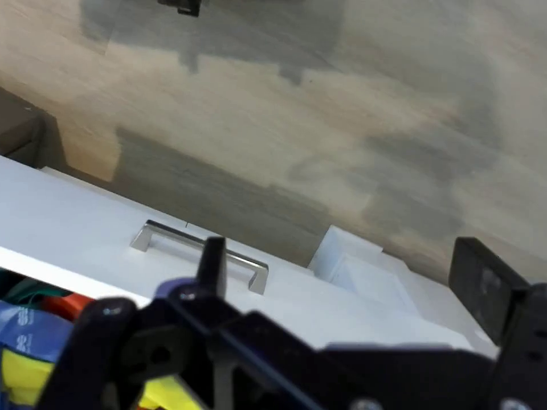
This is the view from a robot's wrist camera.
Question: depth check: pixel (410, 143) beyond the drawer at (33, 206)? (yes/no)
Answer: yes

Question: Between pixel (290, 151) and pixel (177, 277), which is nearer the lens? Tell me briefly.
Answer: Pretty sure it's pixel (177, 277).

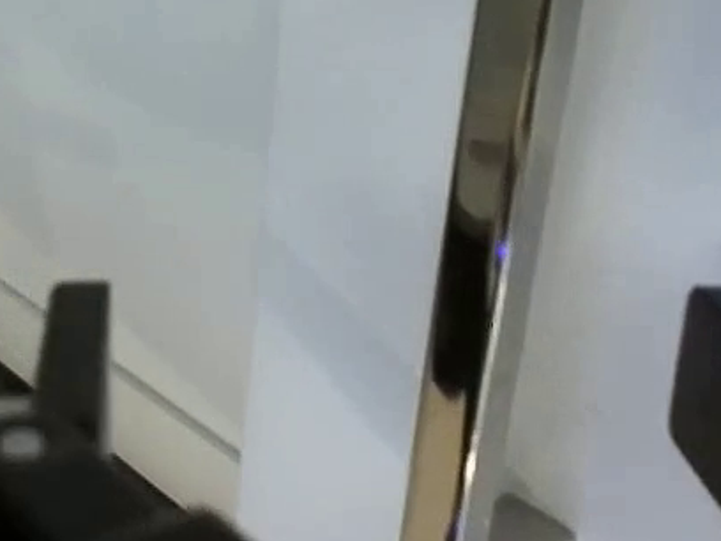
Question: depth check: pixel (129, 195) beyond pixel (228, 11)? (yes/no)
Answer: yes

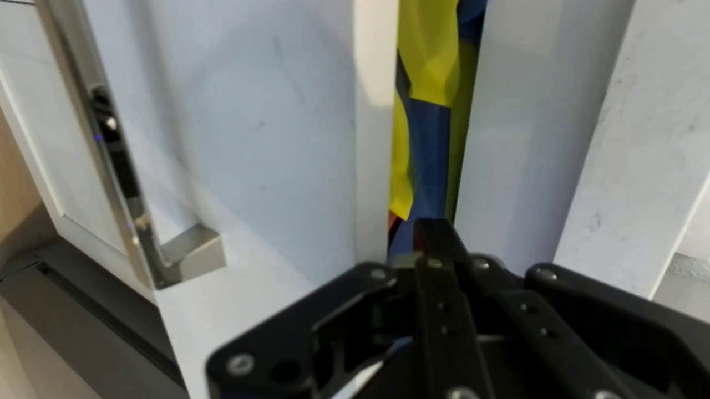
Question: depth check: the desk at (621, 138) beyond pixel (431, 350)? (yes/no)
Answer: yes

